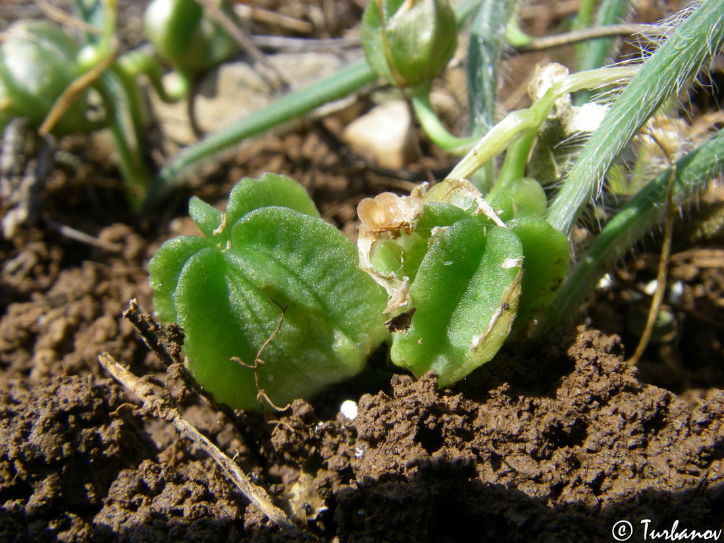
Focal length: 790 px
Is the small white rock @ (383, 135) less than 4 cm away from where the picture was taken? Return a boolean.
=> False
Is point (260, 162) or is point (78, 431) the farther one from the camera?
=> Point (260, 162).
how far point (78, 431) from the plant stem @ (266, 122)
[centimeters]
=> 3 cm.
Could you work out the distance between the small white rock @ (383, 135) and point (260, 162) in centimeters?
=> 1 cm.
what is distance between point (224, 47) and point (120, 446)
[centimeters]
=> 4 cm.
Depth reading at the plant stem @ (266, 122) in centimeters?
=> 6 cm.
